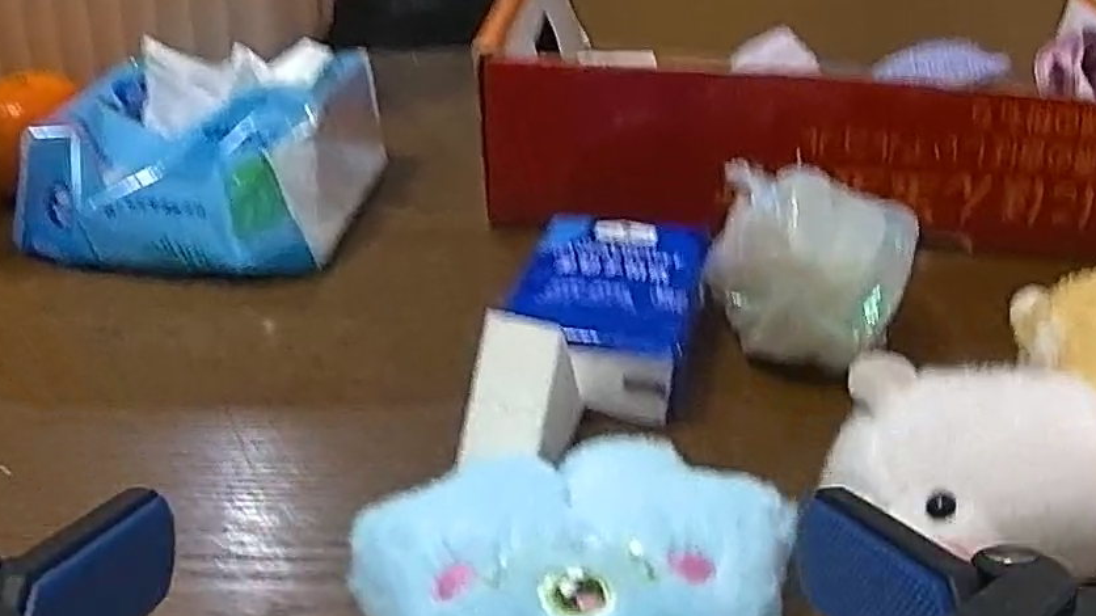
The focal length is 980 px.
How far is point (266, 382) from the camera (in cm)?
29.2
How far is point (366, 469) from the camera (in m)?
0.256
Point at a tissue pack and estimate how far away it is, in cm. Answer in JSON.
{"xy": [207, 168], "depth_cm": 34.0}
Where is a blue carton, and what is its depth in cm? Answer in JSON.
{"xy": [614, 299], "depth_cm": 27.9}
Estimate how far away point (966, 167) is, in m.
0.331
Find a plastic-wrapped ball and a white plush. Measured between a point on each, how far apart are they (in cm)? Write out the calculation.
Plastic-wrapped ball: pixel (817, 260), depth ≈ 26.0 cm
White plush: pixel (1007, 464), depth ≈ 18.6 cm
Gap across the image ≈ 4.8 cm
Depth gap = 26.0 − 18.6 = 7.4 cm
Straight-line distance = √(gap across the image² + depth gap²) = √(4.8² + 7.4²) = 8.8 cm
